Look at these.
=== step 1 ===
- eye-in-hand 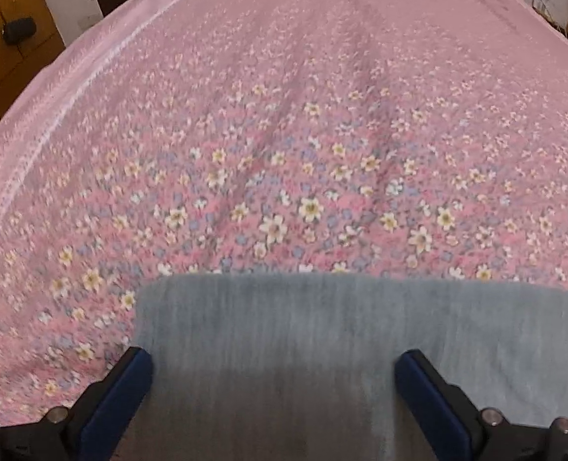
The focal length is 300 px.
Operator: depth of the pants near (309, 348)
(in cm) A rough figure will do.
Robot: 9 centimetres.
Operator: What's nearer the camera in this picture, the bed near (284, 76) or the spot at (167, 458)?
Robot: The spot at (167, 458).
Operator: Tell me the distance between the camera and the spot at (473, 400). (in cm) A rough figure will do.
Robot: 8 centimetres.
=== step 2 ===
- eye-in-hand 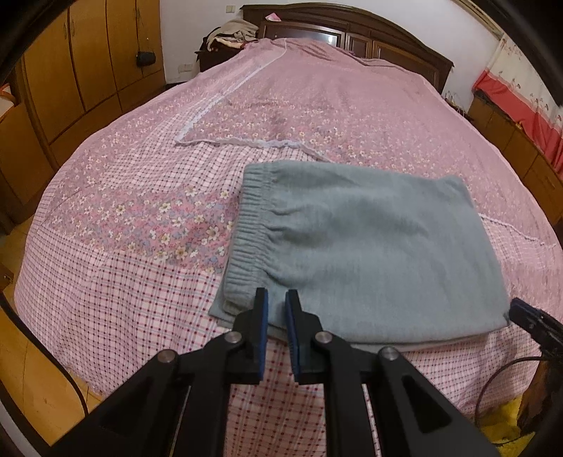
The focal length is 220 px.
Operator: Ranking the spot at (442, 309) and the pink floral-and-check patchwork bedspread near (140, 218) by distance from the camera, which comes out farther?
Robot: The pink floral-and-check patchwork bedspread near (140, 218).
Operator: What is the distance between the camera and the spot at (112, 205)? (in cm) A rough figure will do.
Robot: 18 centimetres.
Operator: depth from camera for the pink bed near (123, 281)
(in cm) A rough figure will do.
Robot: 14 centimetres.
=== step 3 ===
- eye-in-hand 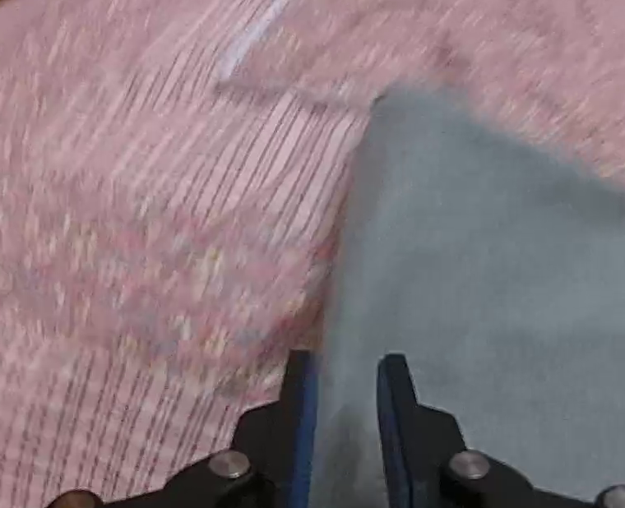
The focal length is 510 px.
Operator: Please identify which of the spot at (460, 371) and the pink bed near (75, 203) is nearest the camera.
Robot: The spot at (460, 371).
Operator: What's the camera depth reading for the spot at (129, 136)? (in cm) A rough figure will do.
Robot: 25 centimetres.
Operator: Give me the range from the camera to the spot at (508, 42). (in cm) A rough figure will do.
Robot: 35 centimetres.
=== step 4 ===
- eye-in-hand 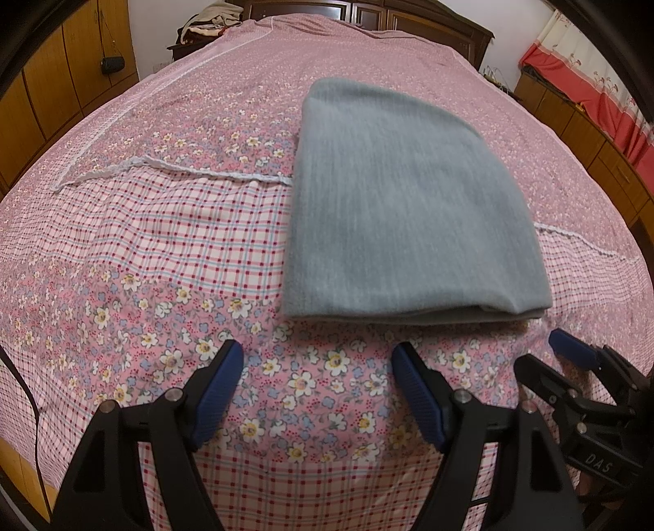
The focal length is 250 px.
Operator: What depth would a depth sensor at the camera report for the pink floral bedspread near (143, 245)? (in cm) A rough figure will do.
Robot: 13 centimetres.
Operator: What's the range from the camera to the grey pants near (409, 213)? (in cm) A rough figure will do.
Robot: 11 centimetres.
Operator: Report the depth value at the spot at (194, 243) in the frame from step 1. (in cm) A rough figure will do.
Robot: 11 centimetres.
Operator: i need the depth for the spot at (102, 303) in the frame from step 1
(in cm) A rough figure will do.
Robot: 10 centimetres.
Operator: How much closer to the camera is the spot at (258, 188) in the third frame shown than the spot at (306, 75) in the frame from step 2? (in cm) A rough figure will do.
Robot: 33 centimetres.
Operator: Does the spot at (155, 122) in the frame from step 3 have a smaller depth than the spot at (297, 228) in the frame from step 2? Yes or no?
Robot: No.
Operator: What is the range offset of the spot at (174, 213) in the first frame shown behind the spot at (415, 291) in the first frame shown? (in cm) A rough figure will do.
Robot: 2 centimetres.
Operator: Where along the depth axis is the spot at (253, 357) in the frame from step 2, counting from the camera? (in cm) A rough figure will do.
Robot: 7 centimetres.
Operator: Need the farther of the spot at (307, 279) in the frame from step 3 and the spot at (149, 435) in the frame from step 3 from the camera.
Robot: The spot at (307, 279) in the frame from step 3.
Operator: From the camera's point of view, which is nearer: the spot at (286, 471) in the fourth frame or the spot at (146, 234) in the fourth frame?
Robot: The spot at (286, 471) in the fourth frame.
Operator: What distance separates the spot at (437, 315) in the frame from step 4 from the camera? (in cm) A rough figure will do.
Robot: 11 centimetres.
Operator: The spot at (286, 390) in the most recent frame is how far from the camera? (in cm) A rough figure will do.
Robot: 10 centimetres.
